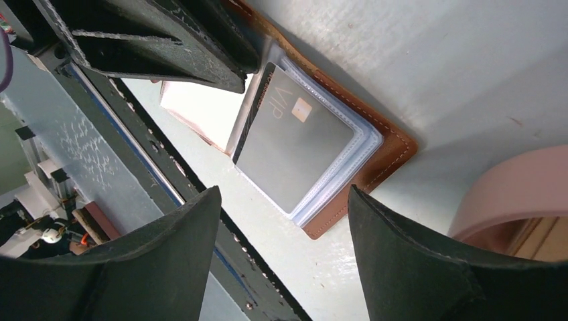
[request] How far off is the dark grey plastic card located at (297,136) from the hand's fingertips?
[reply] 3 cm.
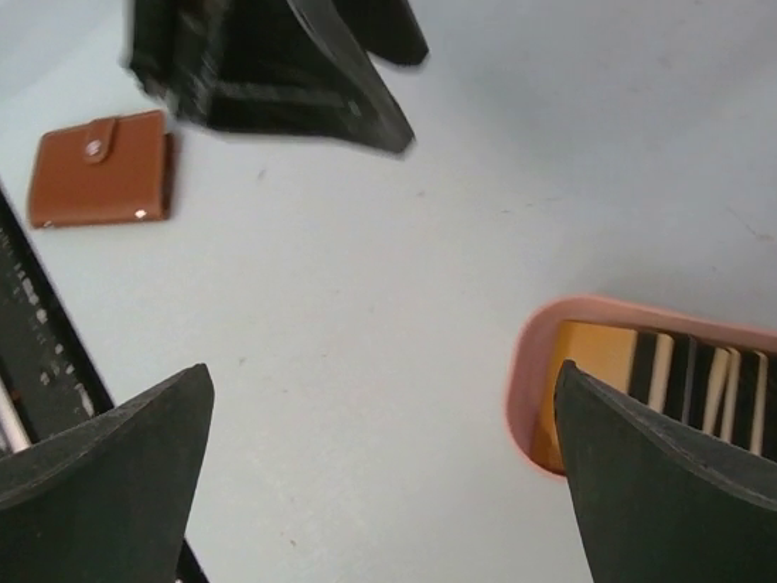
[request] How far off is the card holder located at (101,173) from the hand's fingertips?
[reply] 37 cm.
